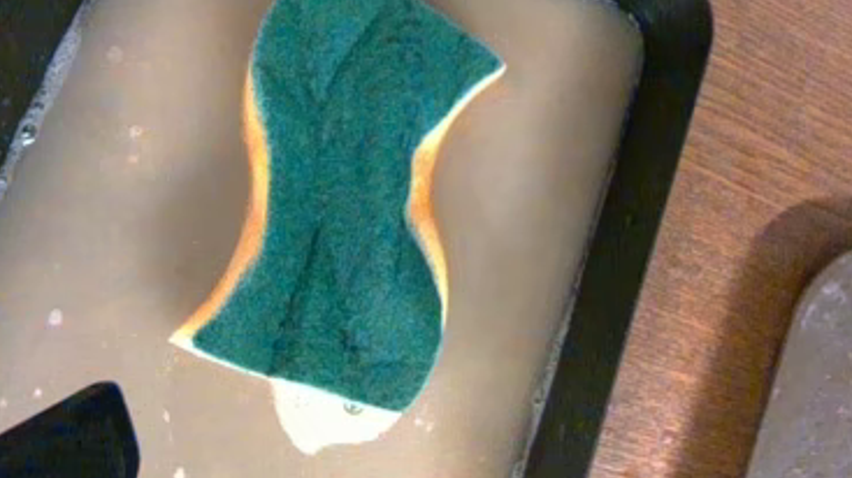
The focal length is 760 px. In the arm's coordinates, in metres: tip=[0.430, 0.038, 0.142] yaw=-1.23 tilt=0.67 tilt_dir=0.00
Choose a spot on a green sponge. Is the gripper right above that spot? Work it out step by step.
Green sponge: at (349, 189)
Where the gripper would land: (391, 347)
Error right in the picture ≈ -0.013 m
Error up in the picture ≈ 0.044 m
Picture right, in the arm's axes = (cos(yaw), sin(yaw)) = (cos(-1.23), sin(-1.23)) = (0.334, -0.942)
Picture up, in the arm's axes = (-sin(yaw), cos(yaw)) = (0.942, 0.334)
Move = error right × picture right + error up × picture up = -0.013 × (0.334, -0.942) + 0.044 × (0.942, 0.334) = (0.037, 0.027) m
Goal = tip + move = (0.430, 0.038) + (0.037, 0.027) = (0.467, 0.065) m
Length of the move = √(0.037² + 0.027²) = 0.046 m
Lined up (within 0.02 m)? 0.046 ≥ 0.02, so no
